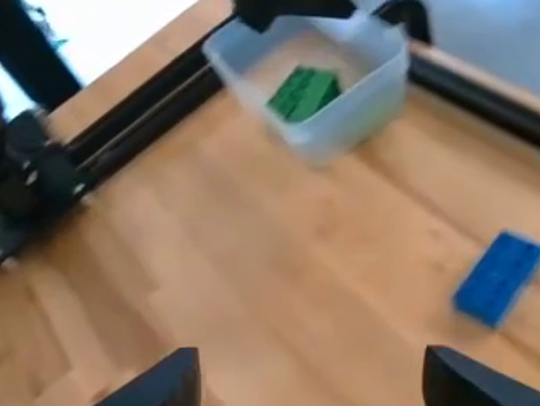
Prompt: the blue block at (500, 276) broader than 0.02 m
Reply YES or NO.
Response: YES.

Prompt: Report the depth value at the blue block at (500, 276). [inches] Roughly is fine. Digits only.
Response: 14

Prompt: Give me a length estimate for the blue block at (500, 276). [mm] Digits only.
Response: 68

